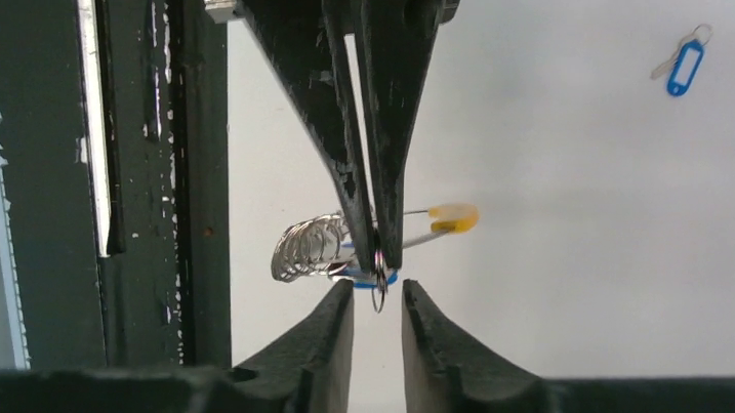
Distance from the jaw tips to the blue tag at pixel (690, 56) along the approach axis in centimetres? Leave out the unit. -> 29.2
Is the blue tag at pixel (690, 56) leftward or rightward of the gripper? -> right
